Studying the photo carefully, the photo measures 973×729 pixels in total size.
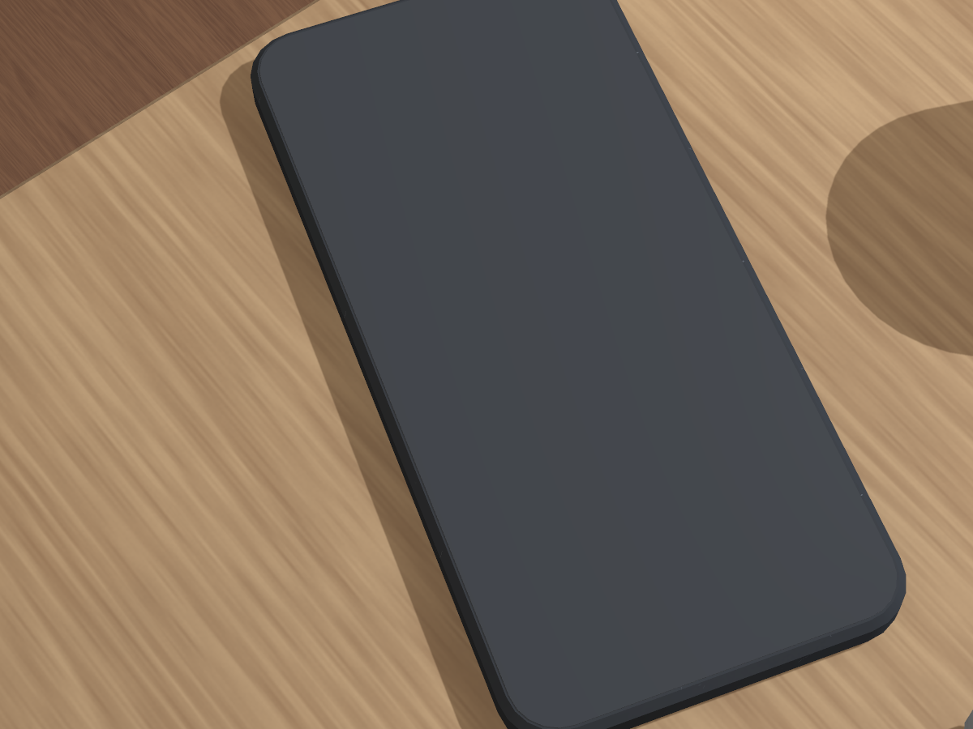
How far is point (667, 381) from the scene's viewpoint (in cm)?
39.4

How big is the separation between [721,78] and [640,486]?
0.321ft

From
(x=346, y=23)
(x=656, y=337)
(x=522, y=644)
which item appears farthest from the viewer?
(x=346, y=23)

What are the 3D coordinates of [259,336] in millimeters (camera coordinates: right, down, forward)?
(-43, -5, 407)

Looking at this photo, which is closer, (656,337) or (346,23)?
(656,337)

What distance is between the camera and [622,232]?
40.9cm

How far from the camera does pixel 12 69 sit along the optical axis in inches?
62.55

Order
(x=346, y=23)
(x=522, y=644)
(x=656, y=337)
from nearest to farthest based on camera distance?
(x=522, y=644) < (x=656, y=337) < (x=346, y=23)

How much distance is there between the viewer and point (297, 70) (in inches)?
16.79

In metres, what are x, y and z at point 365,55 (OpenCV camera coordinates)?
(-0.024, -0.062, 0.428)

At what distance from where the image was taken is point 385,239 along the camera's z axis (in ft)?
1.339

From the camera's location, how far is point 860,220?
1.380 ft

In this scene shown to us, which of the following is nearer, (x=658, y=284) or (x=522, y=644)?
(x=522, y=644)

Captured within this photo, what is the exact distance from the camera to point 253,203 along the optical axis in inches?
16.59

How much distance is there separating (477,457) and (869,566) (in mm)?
72

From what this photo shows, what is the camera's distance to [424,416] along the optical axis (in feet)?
1.281

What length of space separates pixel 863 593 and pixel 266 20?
4.243 ft

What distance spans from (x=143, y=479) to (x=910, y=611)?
0.140 metres

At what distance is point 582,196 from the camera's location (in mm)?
413

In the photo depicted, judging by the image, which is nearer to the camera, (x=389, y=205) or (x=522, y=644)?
(x=522, y=644)

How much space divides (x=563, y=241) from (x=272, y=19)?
124.0 cm

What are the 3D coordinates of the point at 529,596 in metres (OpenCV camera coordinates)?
(0.008, 0.040, 0.374)

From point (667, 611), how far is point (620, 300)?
63 millimetres
